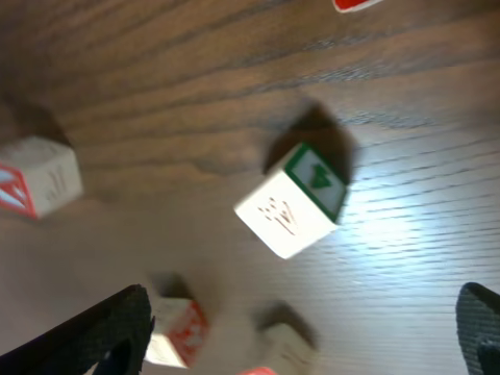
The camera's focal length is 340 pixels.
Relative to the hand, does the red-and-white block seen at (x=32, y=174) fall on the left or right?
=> Going by the photo, left.
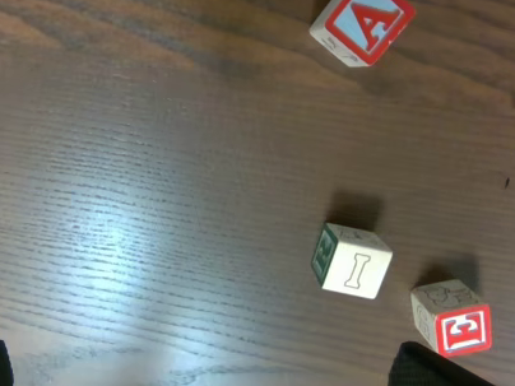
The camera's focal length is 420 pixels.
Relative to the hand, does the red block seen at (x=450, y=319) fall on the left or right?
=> Going by the photo, right.
